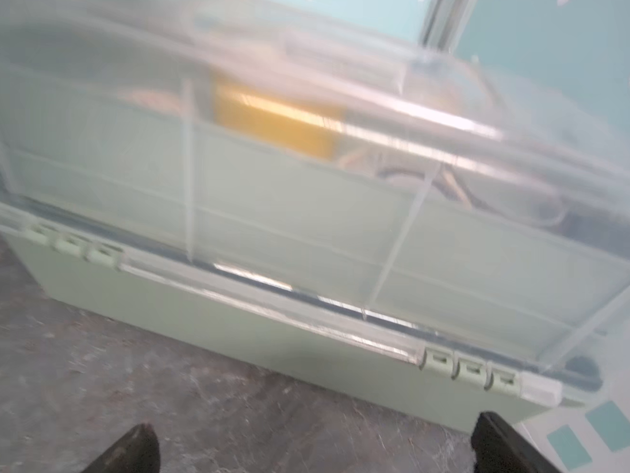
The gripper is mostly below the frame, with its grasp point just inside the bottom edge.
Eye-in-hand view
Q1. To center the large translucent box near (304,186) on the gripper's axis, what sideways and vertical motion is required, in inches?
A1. 0.1 to the left, then 1.9 up

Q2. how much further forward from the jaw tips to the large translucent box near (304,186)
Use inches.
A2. 3.9

